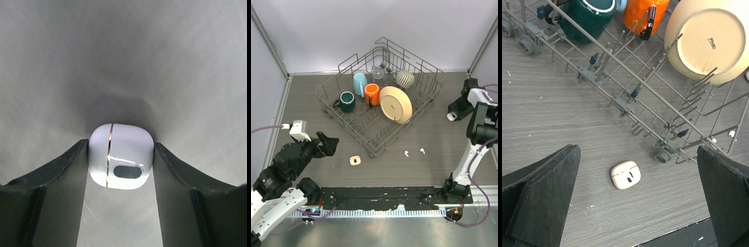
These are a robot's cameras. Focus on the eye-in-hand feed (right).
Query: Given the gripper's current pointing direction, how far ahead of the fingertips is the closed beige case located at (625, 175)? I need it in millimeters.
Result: 79 mm in the pointing direction.
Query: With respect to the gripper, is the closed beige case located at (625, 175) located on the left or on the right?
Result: Hmm, left.
